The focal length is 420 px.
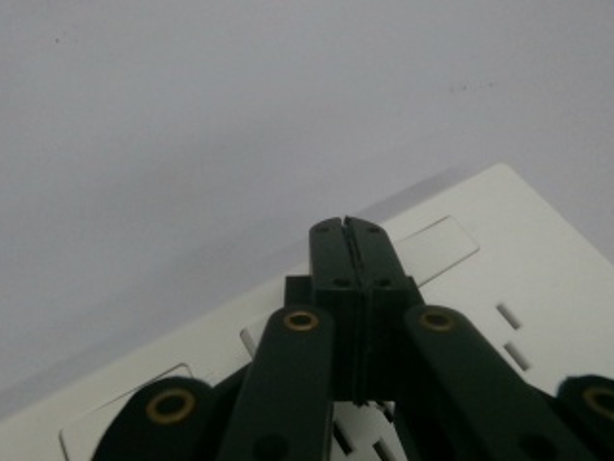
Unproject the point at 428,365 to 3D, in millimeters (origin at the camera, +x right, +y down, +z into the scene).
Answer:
(18, 20, 63)

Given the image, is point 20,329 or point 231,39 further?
point 231,39

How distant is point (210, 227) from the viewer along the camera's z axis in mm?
150

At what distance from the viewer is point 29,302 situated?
13.0 cm

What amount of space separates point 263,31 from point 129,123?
8.6cm

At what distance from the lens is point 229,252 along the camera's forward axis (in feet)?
0.48

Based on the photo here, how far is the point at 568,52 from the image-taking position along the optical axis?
226mm

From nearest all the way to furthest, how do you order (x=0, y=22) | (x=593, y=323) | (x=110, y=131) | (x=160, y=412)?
(x=160, y=412)
(x=593, y=323)
(x=110, y=131)
(x=0, y=22)

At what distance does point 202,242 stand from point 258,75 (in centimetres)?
9.1

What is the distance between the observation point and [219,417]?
61 millimetres

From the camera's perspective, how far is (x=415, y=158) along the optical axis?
175 millimetres

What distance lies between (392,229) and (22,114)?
0.16 meters

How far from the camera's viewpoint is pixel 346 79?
19.7 cm

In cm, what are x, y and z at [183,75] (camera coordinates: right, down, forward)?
(-5.6, -7.1, 18.9)

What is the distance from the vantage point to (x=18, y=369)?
0.392 ft

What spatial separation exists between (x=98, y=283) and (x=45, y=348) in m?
0.02

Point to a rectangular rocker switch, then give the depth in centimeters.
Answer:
[432, 250], 12.2 centimeters

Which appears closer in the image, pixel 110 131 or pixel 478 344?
pixel 478 344
